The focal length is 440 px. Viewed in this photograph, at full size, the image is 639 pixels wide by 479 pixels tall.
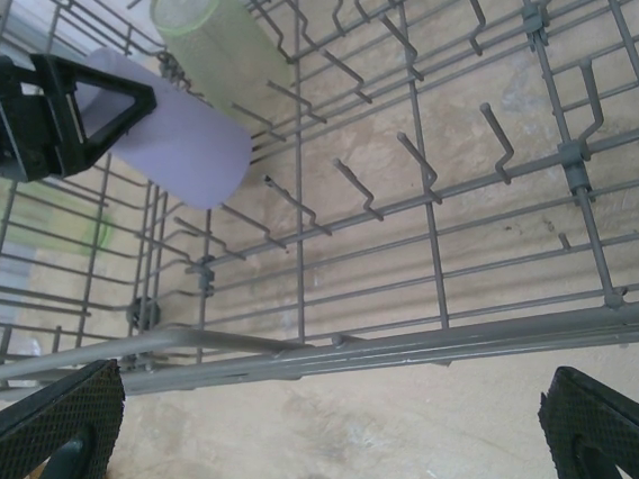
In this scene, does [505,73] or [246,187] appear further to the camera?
[246,187]

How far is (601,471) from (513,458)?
20.5 cm

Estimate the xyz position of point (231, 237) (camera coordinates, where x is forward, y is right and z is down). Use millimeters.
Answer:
(452, -89, -2)

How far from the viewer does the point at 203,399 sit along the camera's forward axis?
40.8 cm

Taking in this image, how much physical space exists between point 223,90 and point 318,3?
19.6cm

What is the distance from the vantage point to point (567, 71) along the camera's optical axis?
0.304 metres

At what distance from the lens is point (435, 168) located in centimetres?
34.2

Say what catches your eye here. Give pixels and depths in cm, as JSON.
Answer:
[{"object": "lavender cup", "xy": [180, 139], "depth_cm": 33.3}]

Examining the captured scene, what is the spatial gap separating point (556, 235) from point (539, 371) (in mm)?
85

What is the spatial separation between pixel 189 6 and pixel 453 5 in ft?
0.720

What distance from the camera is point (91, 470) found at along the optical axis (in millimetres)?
88

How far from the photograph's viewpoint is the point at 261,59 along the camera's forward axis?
36.1cm

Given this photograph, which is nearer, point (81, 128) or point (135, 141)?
point (81, 128)

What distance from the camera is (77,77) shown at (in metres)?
0.258

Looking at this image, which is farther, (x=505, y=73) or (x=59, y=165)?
(x=505, y=73)

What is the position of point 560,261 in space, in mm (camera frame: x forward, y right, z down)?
(269, 149, 14)

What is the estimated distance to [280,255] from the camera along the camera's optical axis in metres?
0.406

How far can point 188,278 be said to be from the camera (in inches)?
18.44
